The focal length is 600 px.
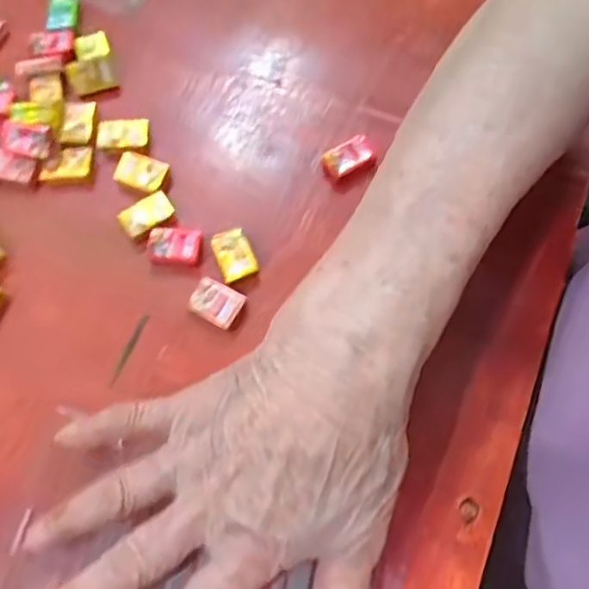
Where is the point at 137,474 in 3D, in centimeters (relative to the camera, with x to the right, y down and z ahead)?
(-6.3, 7.2, 24.1)

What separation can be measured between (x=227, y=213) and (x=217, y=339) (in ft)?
0.22

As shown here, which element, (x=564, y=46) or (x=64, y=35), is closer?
(x=564, y=46)

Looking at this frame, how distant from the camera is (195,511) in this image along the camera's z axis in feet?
0.74

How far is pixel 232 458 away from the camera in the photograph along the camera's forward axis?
0.726ft

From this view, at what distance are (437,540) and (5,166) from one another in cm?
28.1

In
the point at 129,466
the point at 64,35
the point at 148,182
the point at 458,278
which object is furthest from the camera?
the point at 64,35

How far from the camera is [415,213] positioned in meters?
0.22

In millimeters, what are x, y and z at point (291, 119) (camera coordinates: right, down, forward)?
(-2, -97, 333)

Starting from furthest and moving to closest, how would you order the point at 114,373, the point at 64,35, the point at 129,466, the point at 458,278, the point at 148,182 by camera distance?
the point at 64,35
the point at 148,182
the point at 114,373
the point at 129,466
the point at 458,278

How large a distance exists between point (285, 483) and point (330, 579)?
1.62 inches

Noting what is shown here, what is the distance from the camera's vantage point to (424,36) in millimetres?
349

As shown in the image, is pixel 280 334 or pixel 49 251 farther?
pixel 49 251

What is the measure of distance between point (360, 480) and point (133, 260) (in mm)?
158

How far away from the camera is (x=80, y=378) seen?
279mm

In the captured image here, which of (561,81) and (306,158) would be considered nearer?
(561,81)

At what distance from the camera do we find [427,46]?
341mm

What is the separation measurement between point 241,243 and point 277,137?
7.0 centimetres

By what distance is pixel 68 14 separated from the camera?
35.2cm

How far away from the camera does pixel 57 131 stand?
12.73 inches

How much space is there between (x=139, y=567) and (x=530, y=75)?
236 millimetres

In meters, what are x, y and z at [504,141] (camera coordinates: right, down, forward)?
(0.078, -0.057, 0.225)

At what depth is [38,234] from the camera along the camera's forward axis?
0.31 metres
